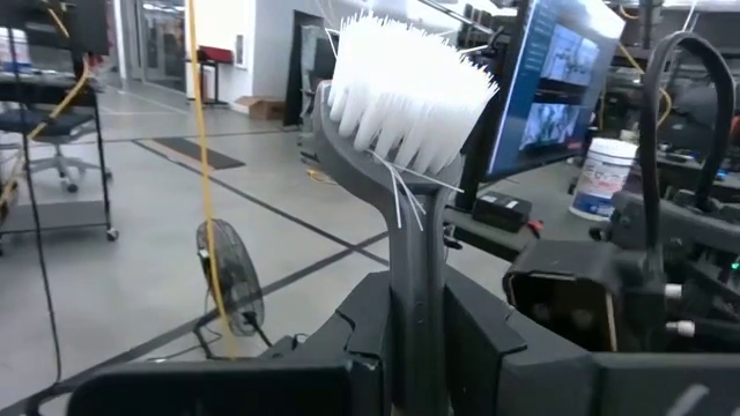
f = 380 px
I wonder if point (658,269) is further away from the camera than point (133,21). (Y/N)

N

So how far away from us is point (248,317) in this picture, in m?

about 1.47 meters

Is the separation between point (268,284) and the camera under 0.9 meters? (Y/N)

N

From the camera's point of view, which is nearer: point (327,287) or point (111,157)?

point (327,287)

